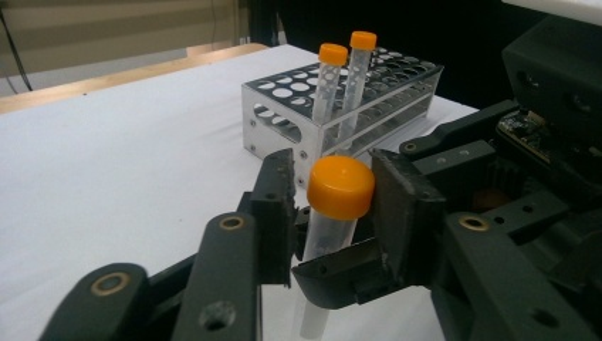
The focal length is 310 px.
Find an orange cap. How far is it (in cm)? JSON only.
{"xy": [341, 178], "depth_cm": 9.9}
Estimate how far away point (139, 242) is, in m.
0.233
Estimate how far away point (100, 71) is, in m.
1.503
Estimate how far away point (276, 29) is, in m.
1.522
